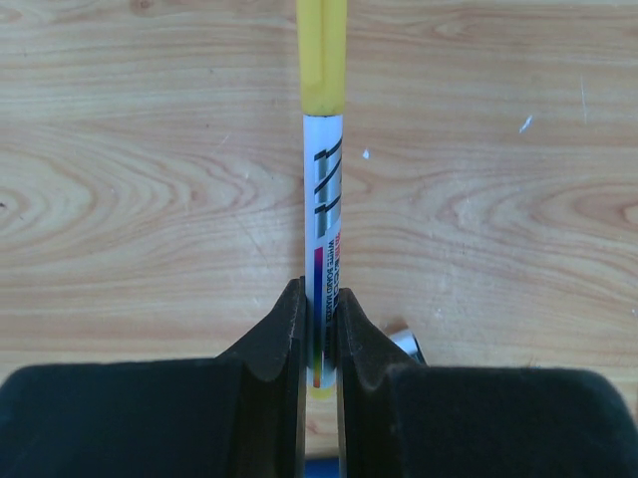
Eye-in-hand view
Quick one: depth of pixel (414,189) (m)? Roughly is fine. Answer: 0.16
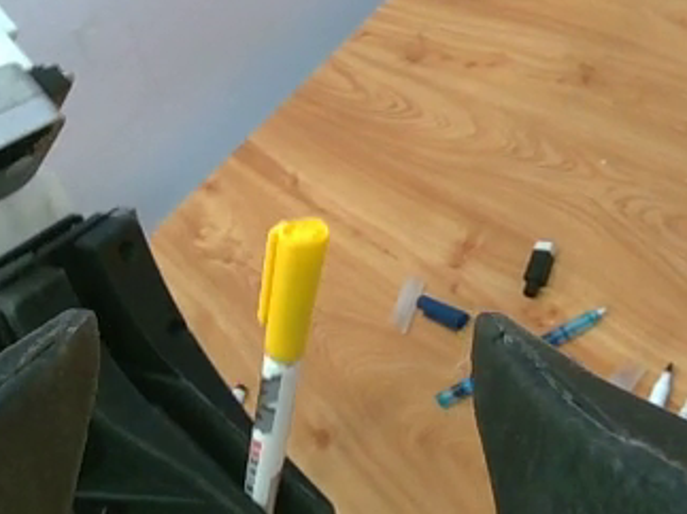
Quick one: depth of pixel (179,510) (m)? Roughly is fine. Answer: 0.26
